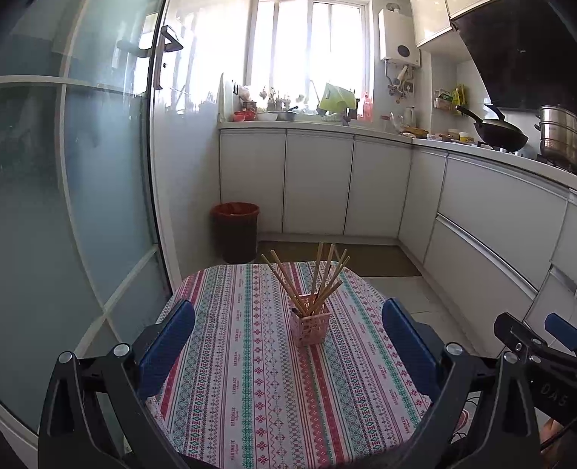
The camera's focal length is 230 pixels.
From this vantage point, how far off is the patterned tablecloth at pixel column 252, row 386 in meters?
0.382 metres
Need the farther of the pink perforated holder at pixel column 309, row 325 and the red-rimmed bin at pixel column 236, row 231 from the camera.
the red-rimmed bin
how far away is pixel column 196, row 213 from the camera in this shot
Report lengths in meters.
1.017 metres
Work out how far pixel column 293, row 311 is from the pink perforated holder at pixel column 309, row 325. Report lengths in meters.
0.047 metres
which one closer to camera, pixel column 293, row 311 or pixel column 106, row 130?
pixel column 106, row 130
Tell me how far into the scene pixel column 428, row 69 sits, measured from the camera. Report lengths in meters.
1.220 metres
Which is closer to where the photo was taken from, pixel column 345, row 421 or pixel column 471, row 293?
pixel column 345, row 421
